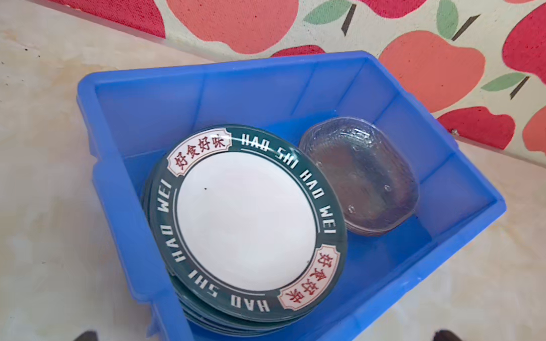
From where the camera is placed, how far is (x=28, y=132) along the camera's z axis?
1.032ft

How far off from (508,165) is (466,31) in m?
0.26

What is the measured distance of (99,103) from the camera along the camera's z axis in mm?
242

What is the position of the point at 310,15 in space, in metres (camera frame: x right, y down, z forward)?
(0.053, -0.213, 0.483)

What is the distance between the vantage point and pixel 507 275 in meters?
0.46

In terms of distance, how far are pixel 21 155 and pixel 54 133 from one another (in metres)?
0.04

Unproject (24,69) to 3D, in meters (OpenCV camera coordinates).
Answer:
(-0.265, -0.102, 0.351)

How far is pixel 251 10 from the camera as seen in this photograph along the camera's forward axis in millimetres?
474

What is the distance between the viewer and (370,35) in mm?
509

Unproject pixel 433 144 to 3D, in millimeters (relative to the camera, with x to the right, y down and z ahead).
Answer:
(193, -31, 411)

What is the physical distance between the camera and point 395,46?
0.52 metres

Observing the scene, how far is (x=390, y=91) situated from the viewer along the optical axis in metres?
0.44

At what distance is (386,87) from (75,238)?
1.252 feet

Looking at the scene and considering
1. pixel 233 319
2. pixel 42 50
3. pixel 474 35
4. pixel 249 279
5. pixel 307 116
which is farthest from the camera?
pixel 474 35

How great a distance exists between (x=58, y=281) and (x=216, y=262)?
12.0cm

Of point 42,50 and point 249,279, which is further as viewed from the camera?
point 42,50

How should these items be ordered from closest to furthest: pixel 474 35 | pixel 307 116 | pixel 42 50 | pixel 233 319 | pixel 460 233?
pixel 233 319 < pixel 460 233 < pixel 42 50 < pixel 307 116 < pixel 474 35

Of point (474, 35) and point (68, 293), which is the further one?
point (474, 35)

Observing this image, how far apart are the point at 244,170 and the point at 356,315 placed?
17.0 cm

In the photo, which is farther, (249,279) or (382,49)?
(382,49)

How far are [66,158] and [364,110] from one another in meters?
0.36

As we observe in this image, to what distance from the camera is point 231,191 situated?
0.33 metres

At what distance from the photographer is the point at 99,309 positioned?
0.851ft
